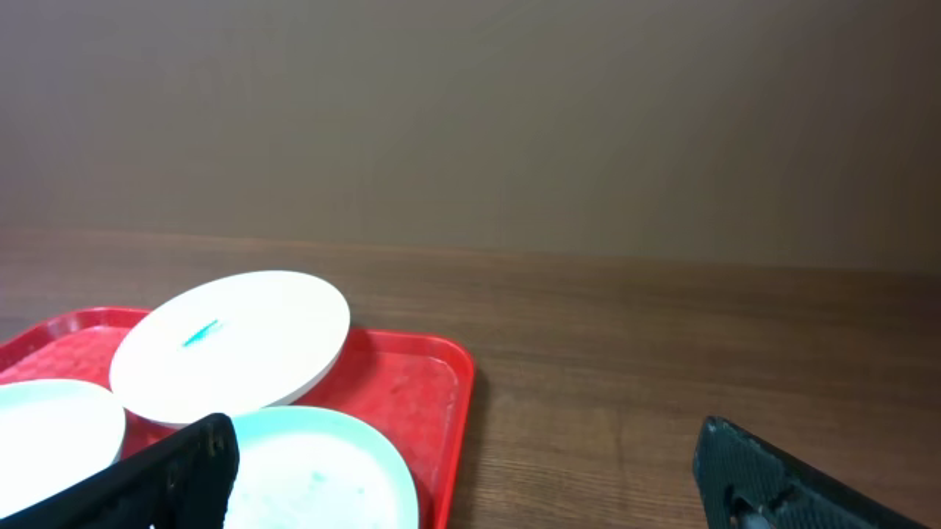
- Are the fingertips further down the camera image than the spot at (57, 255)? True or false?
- true
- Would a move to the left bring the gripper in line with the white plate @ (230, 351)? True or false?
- true
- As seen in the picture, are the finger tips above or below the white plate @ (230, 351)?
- below
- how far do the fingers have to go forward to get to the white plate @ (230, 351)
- about 269 mm
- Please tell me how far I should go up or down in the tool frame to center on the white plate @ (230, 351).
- 170 mm down
